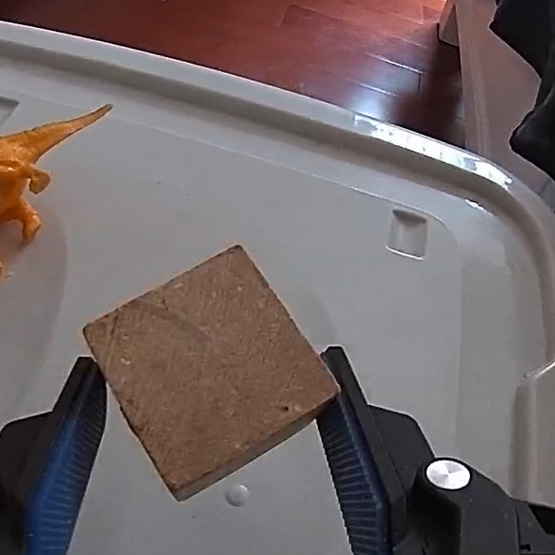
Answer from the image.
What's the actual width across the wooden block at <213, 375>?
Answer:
It's about 3.4 centimeters across.
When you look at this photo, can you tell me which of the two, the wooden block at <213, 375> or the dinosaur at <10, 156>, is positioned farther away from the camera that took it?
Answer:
The dinosaur is more distant.
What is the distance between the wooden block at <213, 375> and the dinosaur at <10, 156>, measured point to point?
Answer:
They're about 16.1 centimeters apart.
